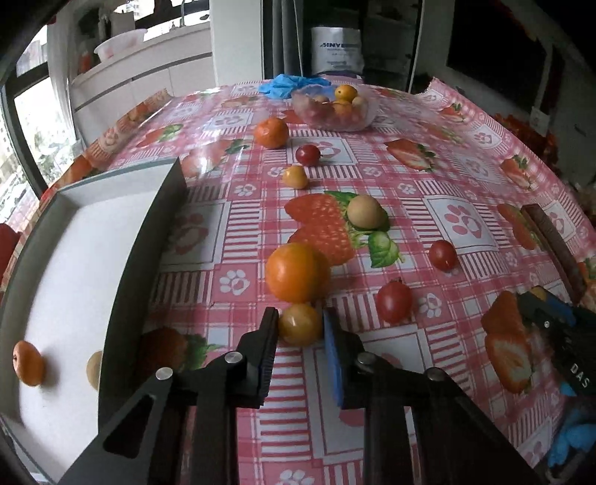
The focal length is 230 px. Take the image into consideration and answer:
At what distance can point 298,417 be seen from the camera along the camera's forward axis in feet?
0.324

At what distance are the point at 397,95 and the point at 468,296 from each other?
1.945 feet

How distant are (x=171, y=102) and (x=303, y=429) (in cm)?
70.1

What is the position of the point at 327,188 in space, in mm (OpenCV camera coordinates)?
(25, -61, 204)

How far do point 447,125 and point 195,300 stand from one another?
561mm

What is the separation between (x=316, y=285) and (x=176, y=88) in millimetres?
1559

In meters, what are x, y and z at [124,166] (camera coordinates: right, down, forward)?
(-0.262, -0.132, 0.250)

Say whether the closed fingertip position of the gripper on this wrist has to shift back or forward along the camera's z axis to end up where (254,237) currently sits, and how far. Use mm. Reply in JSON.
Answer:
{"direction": "forward", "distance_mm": 38}

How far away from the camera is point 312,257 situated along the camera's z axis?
0.120 m

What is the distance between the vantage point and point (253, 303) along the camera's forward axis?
0.451 ft

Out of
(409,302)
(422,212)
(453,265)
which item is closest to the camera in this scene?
(409,302)

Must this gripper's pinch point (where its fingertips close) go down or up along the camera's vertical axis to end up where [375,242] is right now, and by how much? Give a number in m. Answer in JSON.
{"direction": "up", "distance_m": 0.044}

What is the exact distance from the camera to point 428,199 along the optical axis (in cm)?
20.4

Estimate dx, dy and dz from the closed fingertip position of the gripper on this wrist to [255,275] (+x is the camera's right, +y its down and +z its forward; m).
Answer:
(-0.029, -0.022, 0.019)

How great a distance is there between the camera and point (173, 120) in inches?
13.74

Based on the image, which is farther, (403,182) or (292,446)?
(403,182)

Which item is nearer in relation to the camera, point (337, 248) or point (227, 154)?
point (337, 248)

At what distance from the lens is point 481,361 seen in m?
0.109

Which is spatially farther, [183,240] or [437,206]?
[437,206]

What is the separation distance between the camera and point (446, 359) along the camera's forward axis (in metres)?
0.114

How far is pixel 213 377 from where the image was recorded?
0.067 metres

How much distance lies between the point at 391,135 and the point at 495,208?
0.182 meters

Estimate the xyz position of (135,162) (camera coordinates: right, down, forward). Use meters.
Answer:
(-0.242, -0.136, 0.254)

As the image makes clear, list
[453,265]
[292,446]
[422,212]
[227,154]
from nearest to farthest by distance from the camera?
[292,446], [453,265], [422,212], [227,154]

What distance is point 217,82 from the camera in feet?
3.146

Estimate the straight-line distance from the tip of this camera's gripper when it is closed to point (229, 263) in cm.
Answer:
6.2

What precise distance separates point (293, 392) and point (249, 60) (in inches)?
54.78
